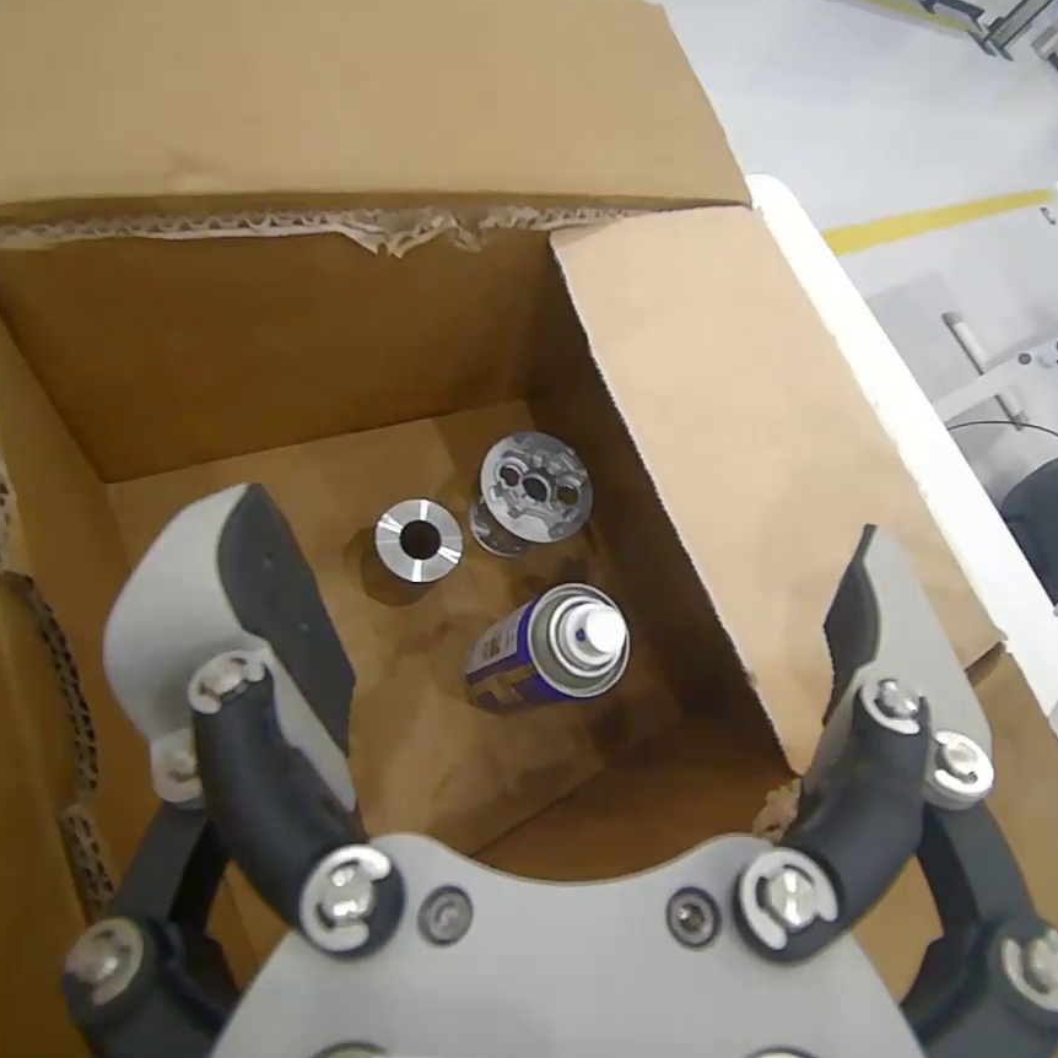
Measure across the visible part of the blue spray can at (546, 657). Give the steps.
Real span ≈ 4.0 cm
Endpoints: (537, 596), (553, 702)
Span in the image = sqrt((553 - 537)^2 + (702 - 596)^2) = 107 px
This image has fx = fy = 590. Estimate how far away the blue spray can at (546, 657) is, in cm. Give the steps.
Distance from the camera = focal length * real span / span in the image = 590 * 4.0 / 107 = 22.1 cm
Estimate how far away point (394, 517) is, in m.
0.260
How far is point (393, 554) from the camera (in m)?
0.254
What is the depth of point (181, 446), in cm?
25.5
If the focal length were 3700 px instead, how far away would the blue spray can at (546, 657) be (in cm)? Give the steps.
Distance from the camera = focal length * real span / span in the image = 3700 * 4.0 / 107 = 138.3 cm
